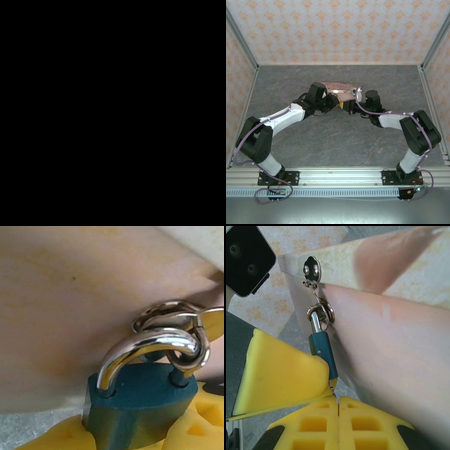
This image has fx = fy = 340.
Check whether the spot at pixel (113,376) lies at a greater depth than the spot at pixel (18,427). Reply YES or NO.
NO
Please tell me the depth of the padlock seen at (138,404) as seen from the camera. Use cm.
About 7 centimeters
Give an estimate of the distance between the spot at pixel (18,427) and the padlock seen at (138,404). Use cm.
About 18 centimeters
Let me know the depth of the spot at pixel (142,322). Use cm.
About 7 centimeters
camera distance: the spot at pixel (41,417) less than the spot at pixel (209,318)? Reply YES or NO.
NO
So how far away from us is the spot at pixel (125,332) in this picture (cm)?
About 7 centimeters
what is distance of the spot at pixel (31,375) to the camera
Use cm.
About 8 centimeters
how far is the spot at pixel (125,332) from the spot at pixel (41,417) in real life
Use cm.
About 19 centimeters
